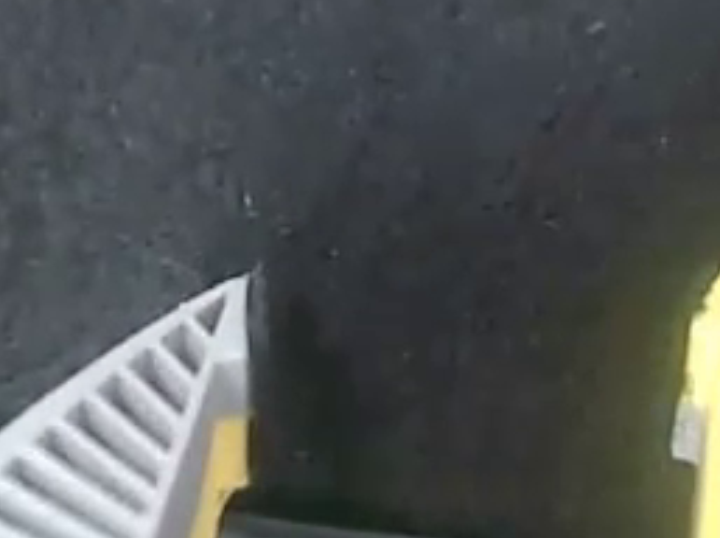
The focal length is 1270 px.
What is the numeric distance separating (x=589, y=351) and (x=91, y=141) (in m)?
0.054

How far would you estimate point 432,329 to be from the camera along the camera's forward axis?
12.8cm

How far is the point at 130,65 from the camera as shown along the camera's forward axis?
0.406 ft

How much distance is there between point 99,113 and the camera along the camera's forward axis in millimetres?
124

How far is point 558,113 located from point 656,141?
10mm

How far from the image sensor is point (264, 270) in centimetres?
12.7

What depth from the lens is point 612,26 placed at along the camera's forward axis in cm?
12.3

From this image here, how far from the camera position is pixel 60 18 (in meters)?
0.123

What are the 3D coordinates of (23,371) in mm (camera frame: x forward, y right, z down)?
(129, -33, 10)

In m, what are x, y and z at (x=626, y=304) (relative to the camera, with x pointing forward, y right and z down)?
(0.128, 0.027, 0.003)

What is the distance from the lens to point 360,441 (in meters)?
0.130

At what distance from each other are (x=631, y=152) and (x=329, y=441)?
42mm

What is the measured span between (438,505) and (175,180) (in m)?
0.042

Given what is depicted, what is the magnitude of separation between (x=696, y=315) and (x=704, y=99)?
0.071 feet

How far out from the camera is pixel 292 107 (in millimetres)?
124

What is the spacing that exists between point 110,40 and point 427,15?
0.102 feet

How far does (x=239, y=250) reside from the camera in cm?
12.7

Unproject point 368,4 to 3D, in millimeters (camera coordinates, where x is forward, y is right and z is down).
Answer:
(123, 1, -26)
